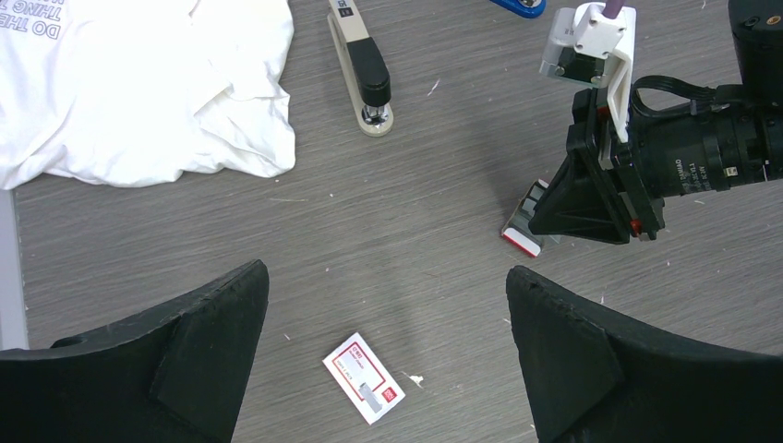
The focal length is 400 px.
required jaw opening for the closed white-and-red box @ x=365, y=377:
3.8 centimetres
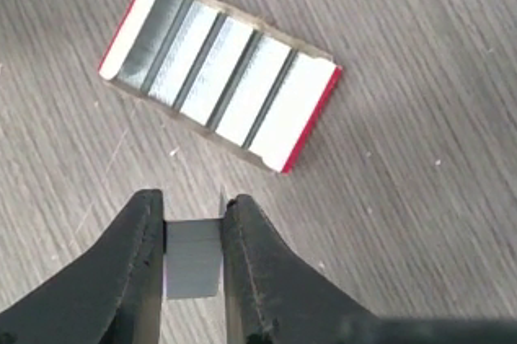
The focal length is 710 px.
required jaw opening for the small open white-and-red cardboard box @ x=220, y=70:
4.1 centimetres
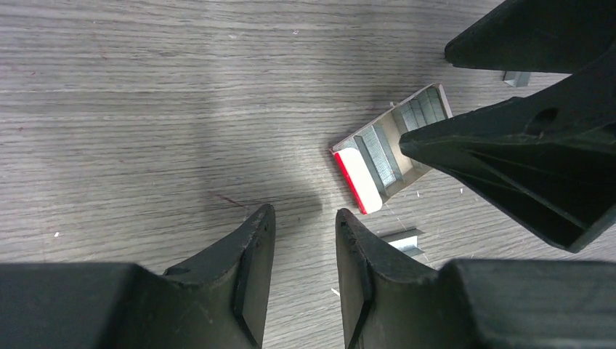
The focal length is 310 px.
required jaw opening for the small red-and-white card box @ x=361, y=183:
1.1 centimetres
